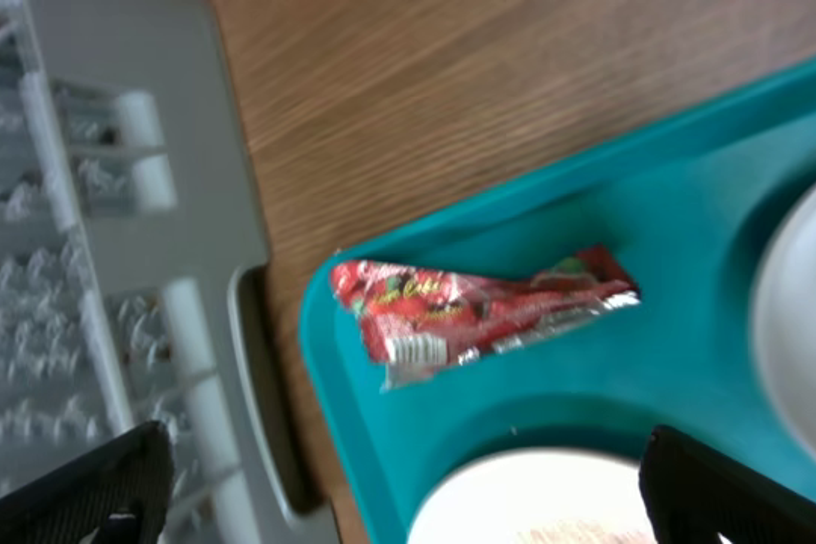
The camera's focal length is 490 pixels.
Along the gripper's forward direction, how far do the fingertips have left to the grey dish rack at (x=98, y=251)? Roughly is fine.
12 cm

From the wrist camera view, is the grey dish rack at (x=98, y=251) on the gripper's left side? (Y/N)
Y

